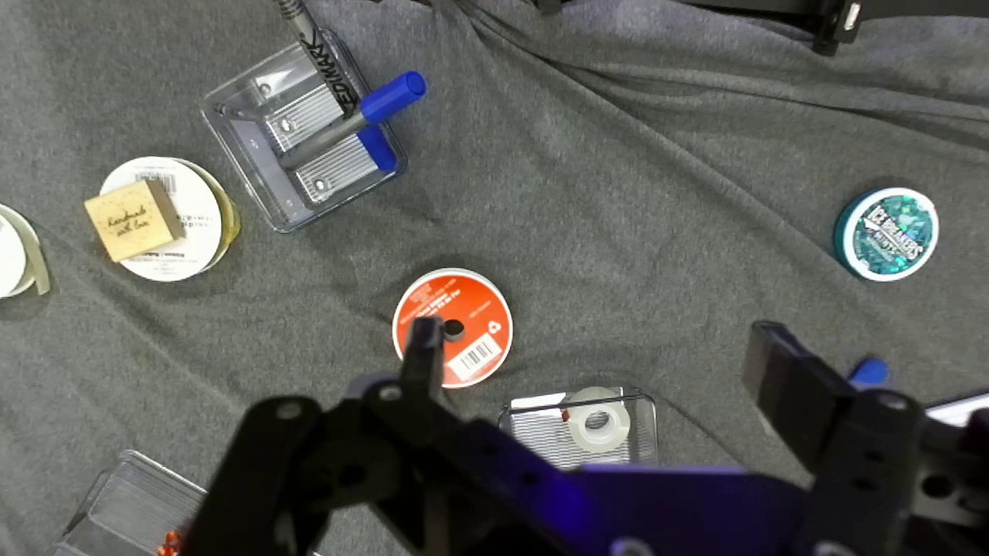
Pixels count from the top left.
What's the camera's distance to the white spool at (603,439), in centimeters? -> The white spool at (603,439) sits about 50.9 cm away.
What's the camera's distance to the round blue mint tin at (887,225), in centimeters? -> The round blue mint tin at (887,225) sits about 48.0 cm away.
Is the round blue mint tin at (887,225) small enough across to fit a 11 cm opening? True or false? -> True.
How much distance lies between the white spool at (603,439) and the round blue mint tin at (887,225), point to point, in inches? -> 11.9 in or so.
